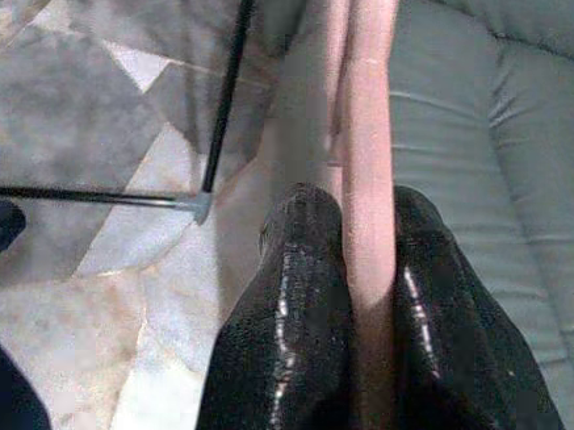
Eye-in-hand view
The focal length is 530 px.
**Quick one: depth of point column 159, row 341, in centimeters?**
Around 76.6 cm

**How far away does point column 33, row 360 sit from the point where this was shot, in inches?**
Around 28.1 in

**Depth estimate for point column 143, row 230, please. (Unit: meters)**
Around 0.827 m

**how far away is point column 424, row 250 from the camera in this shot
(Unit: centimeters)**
Around 7.0 cm

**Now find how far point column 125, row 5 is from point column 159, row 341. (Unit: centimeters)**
Around 63.3 cm

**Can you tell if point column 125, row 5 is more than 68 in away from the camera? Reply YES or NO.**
NO

